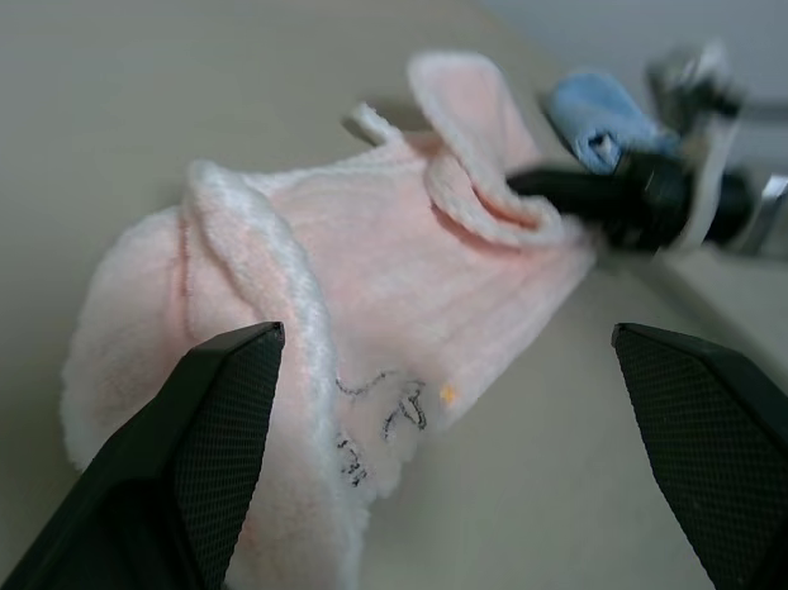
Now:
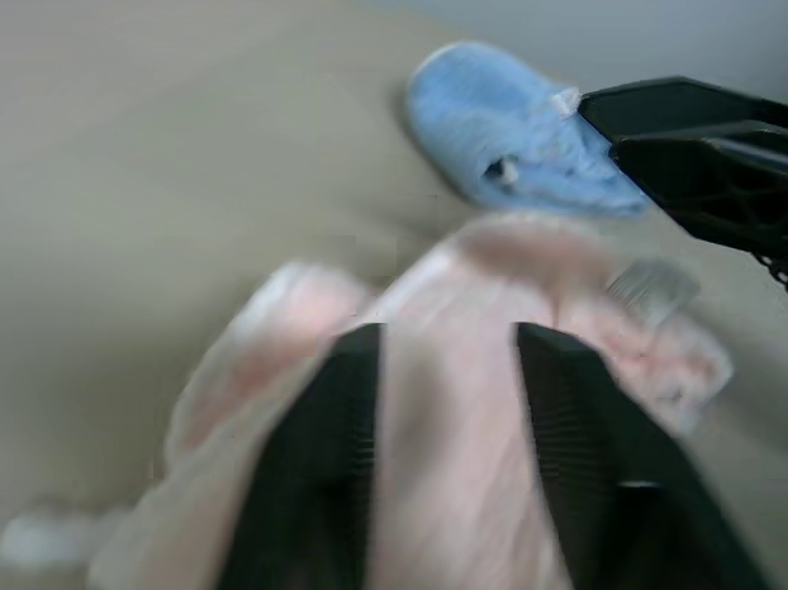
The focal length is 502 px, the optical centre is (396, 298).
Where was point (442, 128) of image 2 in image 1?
[571, 110]
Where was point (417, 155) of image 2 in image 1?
[550, 119]
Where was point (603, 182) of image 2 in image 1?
hidden
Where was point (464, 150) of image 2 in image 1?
[581, 125]
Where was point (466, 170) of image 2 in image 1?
[580, 134]
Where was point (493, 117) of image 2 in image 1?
[607, 114]
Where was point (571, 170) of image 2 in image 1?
hidden
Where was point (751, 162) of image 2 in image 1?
moved
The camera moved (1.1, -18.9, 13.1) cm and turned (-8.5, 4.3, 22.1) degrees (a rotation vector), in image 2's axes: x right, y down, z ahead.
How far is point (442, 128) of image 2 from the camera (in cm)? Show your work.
In image 1: (571, 110)
Lens distortion: small
Without the rotation = (571, 110) rotated by (8.5, -4.3, -22.1) degrees = (440, -24)
Shift in y = -24 - 128 = -152 px
Pixels from centre = -24 - 298 = -322 px
Depth = (focal length · move down - pixels from centre · move ahead) / shift = (502 · (-18.9) - (-322) · 13.1) / (-152) = (-9487.8 - (-4218.2)) / (-152) = -5269.6 / (-152) = 34.7 cm
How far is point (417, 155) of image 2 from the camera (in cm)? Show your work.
In image 1: (550, 119)
Lens distortion: small
Without the rotation = (550, 119) rotated by (8.5, -4.3, -22.1) degrees = (423, -7)
Shift in y = -7 - 155 = -162 px
Pixels from centre = -7 - 298 = -305 px
Depth = (focal length · move down - pixels from centre · move ahead) / shift = (502 · (-18.9) - (-305) · 13.1) / (-162) = (-9487.8 - (-3995.5)) / (-162) = -5492.3 / (-162) = 33.9 cm
